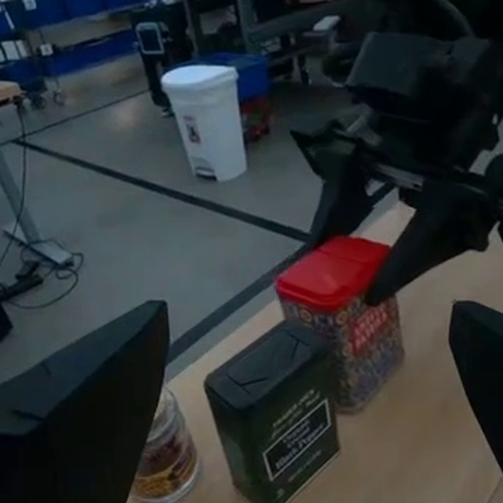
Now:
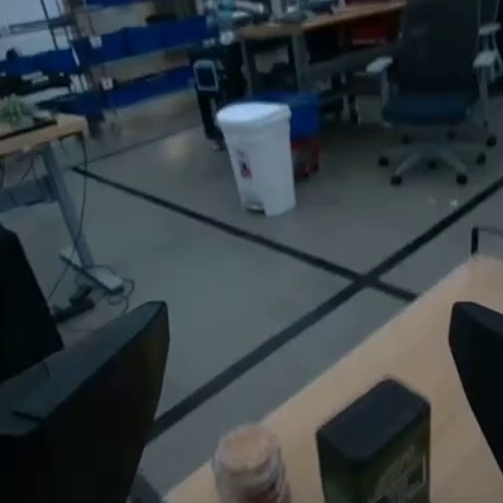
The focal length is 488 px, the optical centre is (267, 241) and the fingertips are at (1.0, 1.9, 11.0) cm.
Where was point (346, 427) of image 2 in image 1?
[232, 374]
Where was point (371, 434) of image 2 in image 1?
[261, 380]
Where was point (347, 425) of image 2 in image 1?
[234, 373]
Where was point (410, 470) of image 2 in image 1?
[312, 413]
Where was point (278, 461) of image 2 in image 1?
[176, 414]
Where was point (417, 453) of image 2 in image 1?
[319, 396]
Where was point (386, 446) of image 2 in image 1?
[276, 390]
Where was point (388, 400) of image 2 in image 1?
[281, 344]
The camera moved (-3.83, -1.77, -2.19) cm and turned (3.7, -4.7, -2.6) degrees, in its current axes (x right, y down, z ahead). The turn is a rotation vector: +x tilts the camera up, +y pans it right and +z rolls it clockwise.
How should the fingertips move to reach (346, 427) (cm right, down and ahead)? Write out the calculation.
Match in image 1: (232, 374)
Lens distortion: small
Corrected for the turn = (232, 374) rotated by (-3.7, 4.7, 2.6) degrees = (265, 407)
Parallax in x = 265 - 346 = -81 px
Pixels from centre = 265 - 267 = -2 px
Depth = (focal length * move right - pixels from centre * move ahead) / parallax = (488 * (-3.83) - (-2) * (-2.19)) / (-81) = (-1869.04 - 4.38) / (-81) = -1873.42 / (-81) = 23.1 cm
Right of the camera = (x - centre x) * depth / focal length = (346 - 267) * 23.1 / 488 = 3.7 cm
Down from the camera = (y - centre y) * depth / focal length = (427 - 241) * 23.1 / 488 = 8.8 cm
Offset = (right, down, depth) - fingertips = (3.7, 8.8, 23.1) - (1.0, 1.9, 11.0) = (2.7, 6.9, 12.1) cm
Between the fingers? no
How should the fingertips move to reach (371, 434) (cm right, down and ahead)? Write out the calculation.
Match in image 1: (261, 380)
Lens distortion: small
Corrected for the turn = (261, 380) rotated by (-3.7, 4.7, 2.6) degrees = (294, 416)
Parallax in x = 294 - 371 = -77 px
Pixels from centre = 294 - 267 = 27 px
Depth = (focal length * move right - pixels from centre * move ahead) / parallax = (488 * (-3.83) - 27 * (-2.19)) / (-77) = (-1869.04 - (-59.13)) / (-77) = -1809.91 / (-77) = 23.5 cm
Right of the camera = (x - centre x) * depth / focal length = (371 - 267) * 23.5 / 488 = 5.0 cm
Down from the camera = (y - centre y) * depth / focal length = (434 - 241) * 23.5 / 488 = 9.3 cm
Offset = (right, down, depth) - fingertips = (5.0, 9.3, 23.5) - (1.0, 1.9, 11.0) = (4.0, 7.4, 12.5) cm
Between the fingers? no
